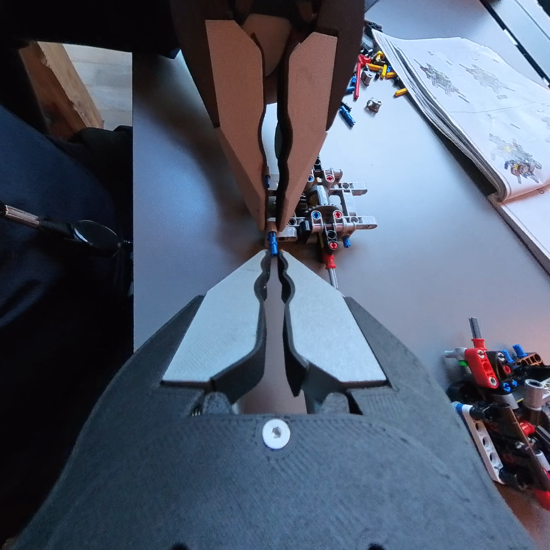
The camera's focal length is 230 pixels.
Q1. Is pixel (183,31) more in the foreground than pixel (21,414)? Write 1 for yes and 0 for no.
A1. 1

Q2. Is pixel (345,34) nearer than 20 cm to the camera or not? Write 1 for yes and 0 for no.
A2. 1

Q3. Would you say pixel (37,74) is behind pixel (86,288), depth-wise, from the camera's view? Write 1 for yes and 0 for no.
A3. 1

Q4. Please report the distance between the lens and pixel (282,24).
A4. 11.8 cm

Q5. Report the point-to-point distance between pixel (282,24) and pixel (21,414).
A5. 30.2 cm

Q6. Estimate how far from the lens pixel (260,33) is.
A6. 12.0 cm

